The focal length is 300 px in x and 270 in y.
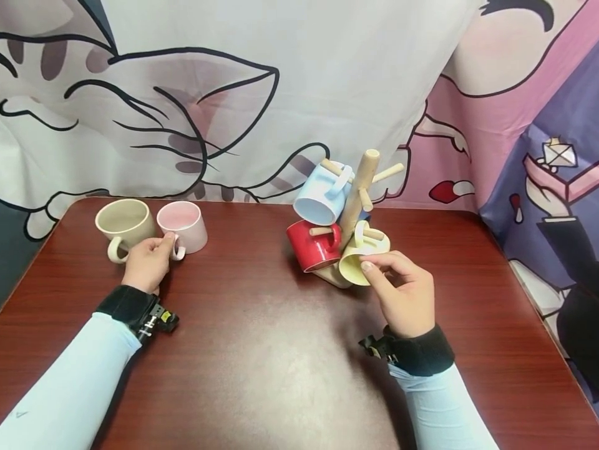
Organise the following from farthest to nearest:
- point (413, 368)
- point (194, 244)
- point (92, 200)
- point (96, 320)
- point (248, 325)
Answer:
1. point (92, 200)
2. point (194, 244)
3. point (248, 325)
4. point (96, 320)
5. point (413, 368)

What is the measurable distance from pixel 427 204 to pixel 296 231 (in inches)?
15.44

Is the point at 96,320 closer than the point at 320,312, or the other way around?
the point at 96,320

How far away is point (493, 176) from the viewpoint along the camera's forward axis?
0.617 m

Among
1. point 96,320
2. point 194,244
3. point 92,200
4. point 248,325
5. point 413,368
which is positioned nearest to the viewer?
point 413,368

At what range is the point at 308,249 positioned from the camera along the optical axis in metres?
0.551

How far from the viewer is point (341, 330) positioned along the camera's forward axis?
54.2cm

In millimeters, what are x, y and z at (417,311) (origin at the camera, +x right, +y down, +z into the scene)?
(145, 117, 367)

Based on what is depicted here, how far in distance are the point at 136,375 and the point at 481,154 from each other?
29.10 inches

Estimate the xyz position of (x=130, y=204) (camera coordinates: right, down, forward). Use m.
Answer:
(-0.314, -0.042, 0.552)

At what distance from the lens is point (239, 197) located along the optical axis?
725 mm

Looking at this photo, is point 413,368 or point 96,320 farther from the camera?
point 96,320

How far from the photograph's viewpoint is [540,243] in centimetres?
59.2

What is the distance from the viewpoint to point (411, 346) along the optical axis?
357 mm

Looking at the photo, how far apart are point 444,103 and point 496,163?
16.8cm

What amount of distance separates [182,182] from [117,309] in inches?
13.74

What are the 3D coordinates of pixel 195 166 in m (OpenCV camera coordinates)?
(-0.223, -0.139, 0.635)

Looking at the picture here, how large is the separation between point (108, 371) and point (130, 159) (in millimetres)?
440

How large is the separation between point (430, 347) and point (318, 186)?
11.26 inches

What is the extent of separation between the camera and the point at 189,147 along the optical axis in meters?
0.590

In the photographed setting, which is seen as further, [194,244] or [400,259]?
[194,244]

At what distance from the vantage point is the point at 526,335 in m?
0.580

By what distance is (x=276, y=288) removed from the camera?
1.930 ft
